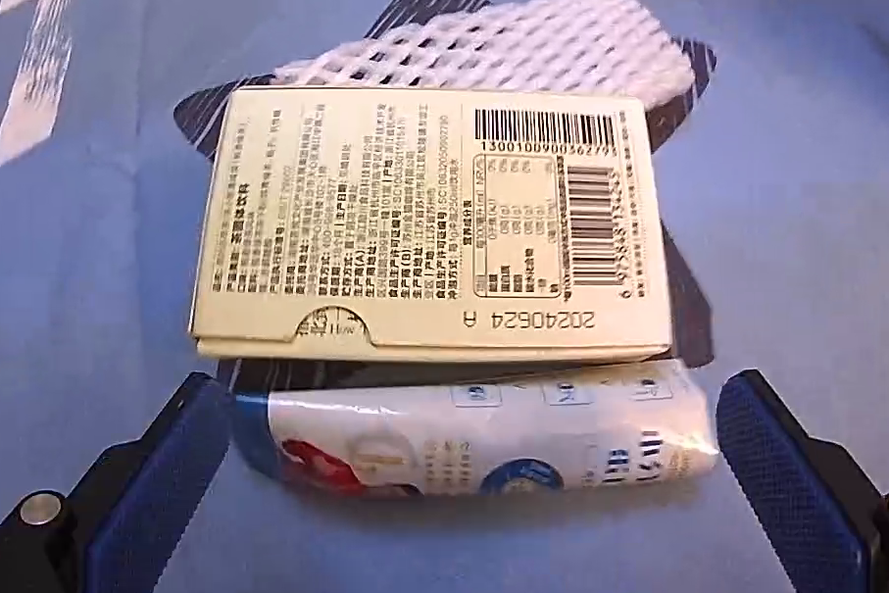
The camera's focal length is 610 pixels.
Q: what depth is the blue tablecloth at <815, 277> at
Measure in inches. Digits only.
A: 6.8
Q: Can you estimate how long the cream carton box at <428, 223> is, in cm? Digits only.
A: 11.4
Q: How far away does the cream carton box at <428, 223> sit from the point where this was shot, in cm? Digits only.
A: 14.3
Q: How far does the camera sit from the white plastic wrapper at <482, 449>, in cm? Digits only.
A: 12.8
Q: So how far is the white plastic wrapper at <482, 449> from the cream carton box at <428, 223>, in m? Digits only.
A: 0.054
